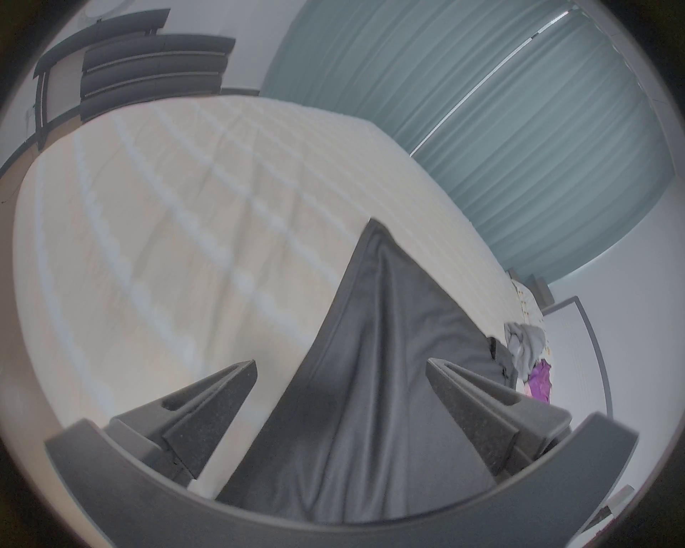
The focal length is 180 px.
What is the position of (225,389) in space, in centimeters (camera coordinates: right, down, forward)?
(-5.0, 4.9, 6.3)

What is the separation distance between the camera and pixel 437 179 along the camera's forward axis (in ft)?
3.968

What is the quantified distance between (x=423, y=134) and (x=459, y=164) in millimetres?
334

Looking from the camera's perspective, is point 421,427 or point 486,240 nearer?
point 421,427

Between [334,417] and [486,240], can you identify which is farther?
[486,240]

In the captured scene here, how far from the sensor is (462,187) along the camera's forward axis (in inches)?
45.36

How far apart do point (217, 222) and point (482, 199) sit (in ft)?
5.254

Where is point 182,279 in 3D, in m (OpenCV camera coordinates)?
(-0.130, 0.005, 0.121)

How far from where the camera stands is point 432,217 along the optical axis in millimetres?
527

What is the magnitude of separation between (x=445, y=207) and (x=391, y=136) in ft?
2.809

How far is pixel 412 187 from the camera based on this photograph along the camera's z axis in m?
0.576

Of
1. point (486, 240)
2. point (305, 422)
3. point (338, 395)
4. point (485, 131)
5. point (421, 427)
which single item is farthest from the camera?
point (486, 240)

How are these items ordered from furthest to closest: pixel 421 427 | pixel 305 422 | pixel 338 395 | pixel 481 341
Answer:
pixel 481 341 → pixel 421 427 → pixel 338 395 → pixel 305 422

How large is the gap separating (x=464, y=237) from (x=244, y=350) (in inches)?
32.92

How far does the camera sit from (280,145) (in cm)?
28.5

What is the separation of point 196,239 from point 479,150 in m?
1.581

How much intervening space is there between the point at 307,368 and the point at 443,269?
364 millimetres

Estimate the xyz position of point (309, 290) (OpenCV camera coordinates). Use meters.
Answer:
(-0.032, 0.017, 0.184)

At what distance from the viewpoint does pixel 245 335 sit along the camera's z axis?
0.133m

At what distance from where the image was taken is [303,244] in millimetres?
207

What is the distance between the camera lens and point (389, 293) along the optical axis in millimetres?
240

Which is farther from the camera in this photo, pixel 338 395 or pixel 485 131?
pixel 485 131

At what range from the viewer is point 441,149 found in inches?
42.04
